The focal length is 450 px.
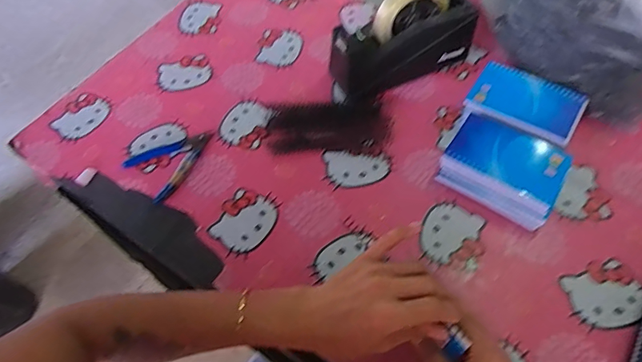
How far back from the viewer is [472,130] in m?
0.561

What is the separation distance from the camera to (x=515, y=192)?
52.1 centimetres

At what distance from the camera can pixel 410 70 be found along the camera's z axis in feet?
2.145

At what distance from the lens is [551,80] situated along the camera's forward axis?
600 mm

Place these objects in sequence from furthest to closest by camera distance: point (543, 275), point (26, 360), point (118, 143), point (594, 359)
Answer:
1. point (118, 143)
2. point (543, 275)
3. point (594, 359)
4. point (26, 360)

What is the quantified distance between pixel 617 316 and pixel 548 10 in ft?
1.256

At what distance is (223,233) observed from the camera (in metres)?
0.565

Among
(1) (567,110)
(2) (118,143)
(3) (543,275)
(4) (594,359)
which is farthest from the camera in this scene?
(2) (118,143)

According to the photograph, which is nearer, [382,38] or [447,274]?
[447,274]

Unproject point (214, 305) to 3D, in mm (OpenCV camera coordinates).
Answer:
(-98, 115, 417)

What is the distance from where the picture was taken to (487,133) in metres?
0.558

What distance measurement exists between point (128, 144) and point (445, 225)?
453mm

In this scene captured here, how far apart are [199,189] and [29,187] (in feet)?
5.104

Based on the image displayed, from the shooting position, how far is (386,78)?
638 millimetres

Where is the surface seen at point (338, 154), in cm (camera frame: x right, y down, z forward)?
(2.4, -3.7, 61.3)

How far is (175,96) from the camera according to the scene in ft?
2.273

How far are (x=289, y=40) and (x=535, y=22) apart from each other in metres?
0.373

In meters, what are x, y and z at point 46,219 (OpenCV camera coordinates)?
(-1.025, 0.145, 1.698)

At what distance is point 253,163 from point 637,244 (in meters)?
0.484

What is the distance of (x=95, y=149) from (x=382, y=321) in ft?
1.608

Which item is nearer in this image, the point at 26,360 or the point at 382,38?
the point at 26,360

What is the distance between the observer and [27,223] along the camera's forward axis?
1723 mm

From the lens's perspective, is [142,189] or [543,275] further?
[142,189]
